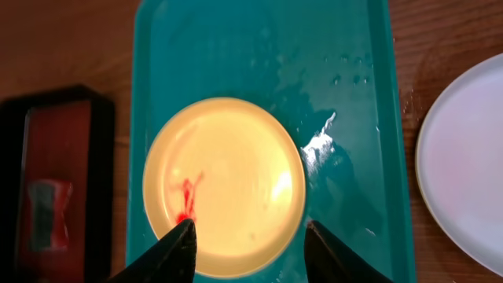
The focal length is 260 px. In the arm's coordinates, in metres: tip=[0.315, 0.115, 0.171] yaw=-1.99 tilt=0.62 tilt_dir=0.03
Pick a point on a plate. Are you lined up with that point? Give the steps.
Plate: at (224, 173)
Going straight down, the gripper lands at: (299, 195)
Gap right in the image ≈ -0.084 m
Gap up in the image ≈ 0.021 m
Image right, in the arm's axes = (cos(yaw), sin(yaw)) = (cos(-1.99), sin(-1.99)) = (-0.407, -0.913)
Image up, in the arm's axes = (-sin(yaw), cos(yaw)) = (0.913, -0.407)
Move = gap right × image right + gap up × image up = -0.084 × (-0.407, -0.913) + 0.021 × (0.913, -0.407) = (0.053, 0.068) m
Target = tip + move = (0.315, 0.115) + (0.053, 0.068) = (0.368, 0.183) m
Distance to move = √(0.053² + 0.068²) = 0.086 m
Lined up (within 0.02 m)? 0.086 ≥ 0.02, so no
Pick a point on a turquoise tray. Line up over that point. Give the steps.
Turquoise tray: at (294, 55)
Going straight down, the gripper lands at: (299, 195)
Gap right in the image ≈ -0.003 m
Gap up in the image ≈ 0.151 m
Image right, in the arm's axes = (cos(yaw), sin(yaw)) = (cos(-1.99), sin(-1.99)) = (-0.407, -0.913)
Image up, in the arm's axes = (-sin(yaw), cos(yaw)) = (0.913, -0.407)
Move = gap right × image right + gap up × image up = -0.003 × (-0.407, -0.913) + 0.151 × (0.913, -0.407) = (0.139, -0.059) m
Target = tip + move = (0.315, 0.115) + (0.139, -0.059) = (0.454, 0.056) m
Distance to move = √(0.139² + (-0.059)²) = 0.151 m
Lined up before the move (within 0.02 m)? 0.151 ≥ 0.02, so no
